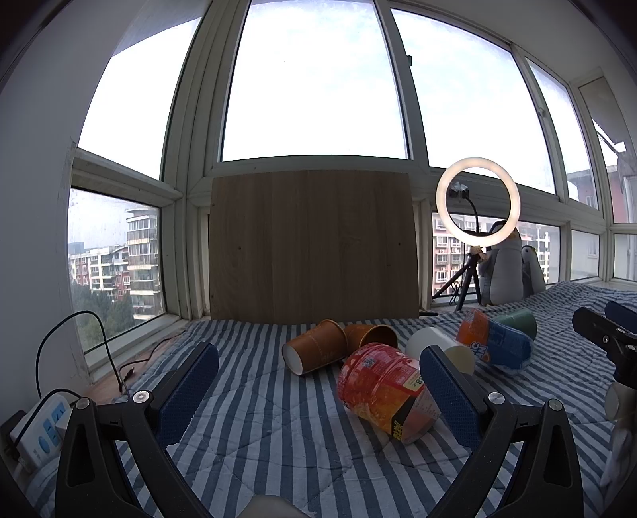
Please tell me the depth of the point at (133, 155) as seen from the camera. approx. 44.0 centimetres
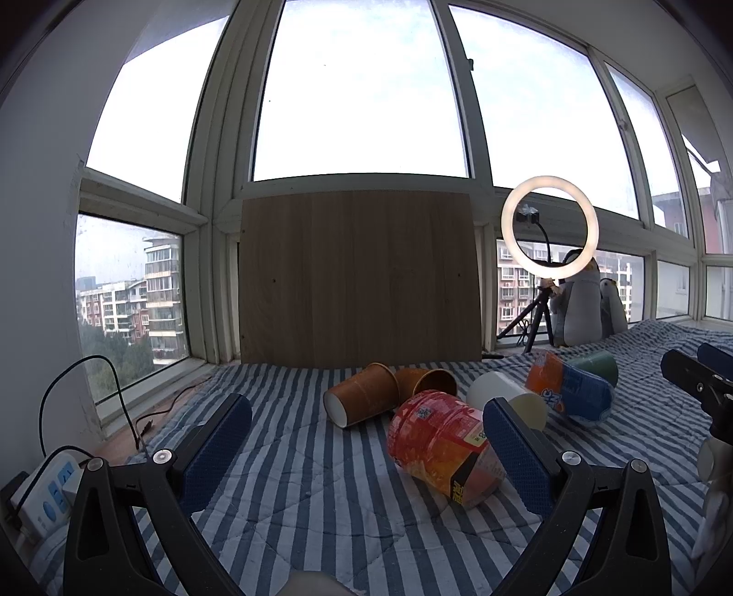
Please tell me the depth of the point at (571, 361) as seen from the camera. approx. 34.4 centimetres
